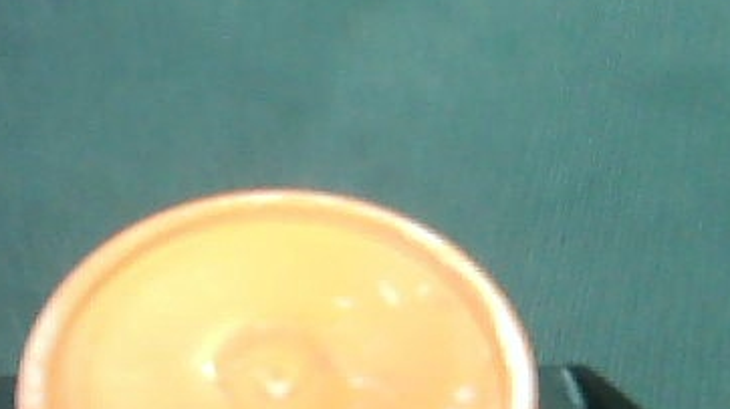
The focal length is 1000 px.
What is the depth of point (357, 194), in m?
0.352
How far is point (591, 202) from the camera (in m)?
0.339
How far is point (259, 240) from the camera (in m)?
0.096
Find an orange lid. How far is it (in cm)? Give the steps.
Location: (277, 385)
Endpoints: (19, 399), (533, 399)
Size in the image = 533 - 19 = 514 px
Real size ≈ 4.3 cm
Depth = focal length * real size / size in the image = 1000 * 4.3 / 514 = 8.4 cm
